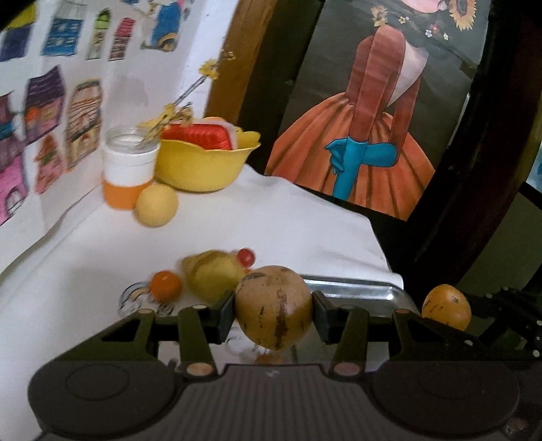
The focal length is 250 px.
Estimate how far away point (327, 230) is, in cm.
45.8
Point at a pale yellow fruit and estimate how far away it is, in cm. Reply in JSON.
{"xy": [157, 204], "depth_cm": 29.4}
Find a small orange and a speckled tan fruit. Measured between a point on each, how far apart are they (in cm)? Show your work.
Small orange: pixel (166, 285), depth ≈ 22.2 cm
Speckled tan fruit: pixel (273, 300), depth ≈ 12.4 cm
Difference in the image plane ≈ 10.4 cm
Depth difference = 22.2 - 12.4 = 9.8 cm
Straight-line distance = √(difference in the image plane² + depth difference²) = √(10.4² + 9.8²) = 14.3 cm
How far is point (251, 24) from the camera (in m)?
0.388
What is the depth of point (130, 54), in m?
0.237
